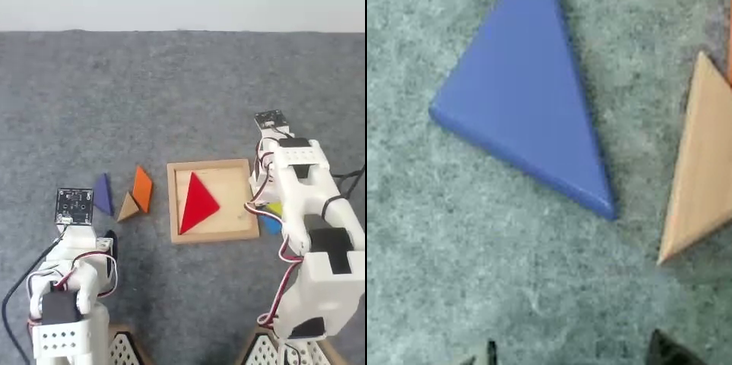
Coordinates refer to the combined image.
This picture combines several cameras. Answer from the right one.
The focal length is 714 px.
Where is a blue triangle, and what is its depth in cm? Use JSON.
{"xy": [525, 84], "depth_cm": 15.4}
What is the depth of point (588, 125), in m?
0.153
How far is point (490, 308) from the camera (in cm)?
15.2
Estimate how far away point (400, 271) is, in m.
0.154
